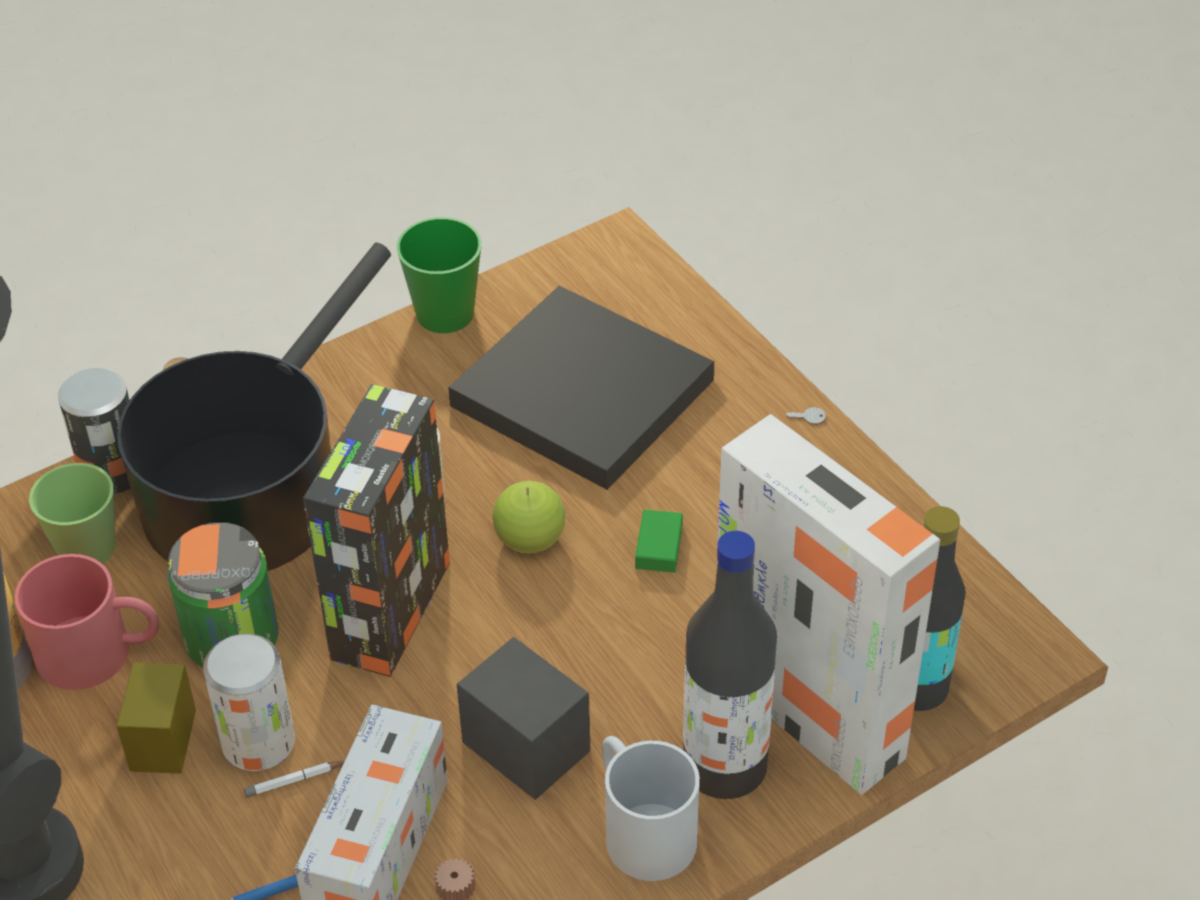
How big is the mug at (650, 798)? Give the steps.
Real size ~ 11.9 cm
Endpoints: (650, 741), (650, 880)
Size in pixels = 880 - 741 = 139 px
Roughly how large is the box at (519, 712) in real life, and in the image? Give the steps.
Real size ~ 13.0 cm
Endpoints: (469, 673), (579, 760)
Size in pixels = sqrt((579 - 469)**2 + (760 - 673)**2) = 140 px
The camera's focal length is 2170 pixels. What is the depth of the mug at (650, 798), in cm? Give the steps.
Depth = focal length * real size / size in pixels = 2170 * 11.9 / 139 = 185.8 cm
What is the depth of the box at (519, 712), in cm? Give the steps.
Depth = focal length * real size / size in pixels = 2170 * 13.0 / 140 = 201.5 cm
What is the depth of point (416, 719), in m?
1.871
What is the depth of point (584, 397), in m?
2.219
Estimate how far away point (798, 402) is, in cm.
225.2
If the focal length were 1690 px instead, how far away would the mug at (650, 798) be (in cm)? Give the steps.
Depth = focal length * real size / size in pixels = 1690 * 11.9 / 139 = 144.7 cm
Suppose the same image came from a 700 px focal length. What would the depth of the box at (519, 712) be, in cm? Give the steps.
Depth = focal length * real size / size in pixels = 700 * 13.0 / 140 = 65.0 cm
